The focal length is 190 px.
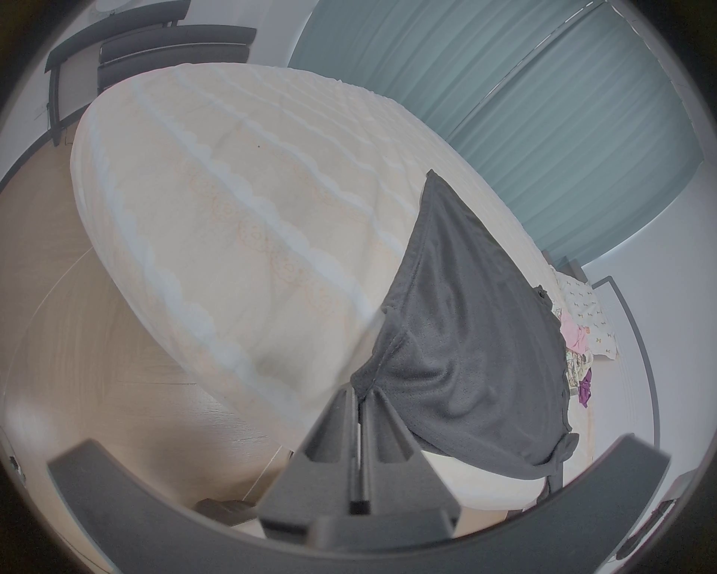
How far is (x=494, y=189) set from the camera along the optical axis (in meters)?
1.233

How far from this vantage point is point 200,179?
10.2 cm

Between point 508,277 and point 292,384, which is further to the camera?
point 508,277

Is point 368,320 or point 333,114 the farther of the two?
point 333,114

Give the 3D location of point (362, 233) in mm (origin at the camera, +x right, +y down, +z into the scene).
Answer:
(4, -44, 157)

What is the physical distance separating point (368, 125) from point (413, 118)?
2.491 feet

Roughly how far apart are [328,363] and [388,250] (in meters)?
0.106

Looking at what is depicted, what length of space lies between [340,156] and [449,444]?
11.37 inches

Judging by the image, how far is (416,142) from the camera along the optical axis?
1.480 feet

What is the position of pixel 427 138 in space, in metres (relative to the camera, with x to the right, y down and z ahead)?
(0.277, -0.590, 0.624)

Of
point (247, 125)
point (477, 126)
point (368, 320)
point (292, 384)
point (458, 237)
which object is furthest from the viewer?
point (477, 126)

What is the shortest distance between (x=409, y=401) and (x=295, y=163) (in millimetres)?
209

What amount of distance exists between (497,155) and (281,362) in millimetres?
1768

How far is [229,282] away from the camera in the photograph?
0.302 ft

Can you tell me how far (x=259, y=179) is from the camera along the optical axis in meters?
0.127

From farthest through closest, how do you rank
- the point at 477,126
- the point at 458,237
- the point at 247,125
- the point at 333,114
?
the point at 477,126, the point at 333,114, the point at 458,237, the point at 247,125

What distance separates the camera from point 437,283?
15.7cm

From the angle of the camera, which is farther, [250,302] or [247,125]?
[247,125]

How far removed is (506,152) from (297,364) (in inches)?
69.97

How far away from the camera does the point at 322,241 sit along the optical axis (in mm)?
132

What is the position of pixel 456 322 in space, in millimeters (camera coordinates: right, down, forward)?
(83, 30, 151)

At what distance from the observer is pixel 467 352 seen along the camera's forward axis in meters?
0.142

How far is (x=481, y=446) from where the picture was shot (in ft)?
0.355
